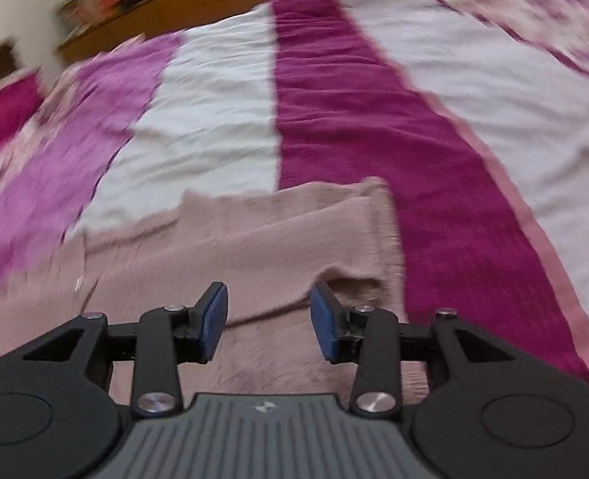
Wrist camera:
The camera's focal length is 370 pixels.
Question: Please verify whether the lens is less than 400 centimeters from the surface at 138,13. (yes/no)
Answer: Yes.

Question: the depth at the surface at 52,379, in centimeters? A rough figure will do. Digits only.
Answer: 6

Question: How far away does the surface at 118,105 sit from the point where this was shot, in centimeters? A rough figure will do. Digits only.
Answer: 78

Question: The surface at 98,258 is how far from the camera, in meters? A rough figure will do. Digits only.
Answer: 0.35

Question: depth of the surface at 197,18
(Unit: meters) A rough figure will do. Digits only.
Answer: 1.95

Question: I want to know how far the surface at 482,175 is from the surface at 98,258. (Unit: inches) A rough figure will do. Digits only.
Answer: 15

